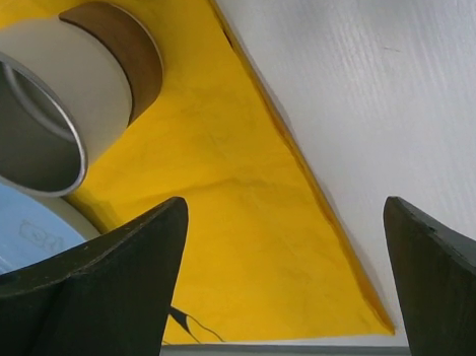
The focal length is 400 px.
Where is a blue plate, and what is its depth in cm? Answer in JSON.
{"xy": [17, 230], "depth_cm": 36.6}
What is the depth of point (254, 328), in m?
0.377
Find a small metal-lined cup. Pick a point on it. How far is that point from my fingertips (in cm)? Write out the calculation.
Where the fingertips would meet: at (284, 202), depth ~ 14.9 cm
Small metal-lined cup: at (61, 84), depth ~ 16.3 cm
Ahead = object depth - fingertip depth = 16.3 - 14.9 = 1.4 cm
Right of the fingertips ~ -9.3 cm
Down from the fingertips ~ -4.7 cm
Total distance = sqrt(ahead**2 + right**2 + down**2) = sqrt(1.4**2 + (-9.3)**2 + (-4.7)**2) = 10.5 cm
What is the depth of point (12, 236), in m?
0.374
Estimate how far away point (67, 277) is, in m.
0.074
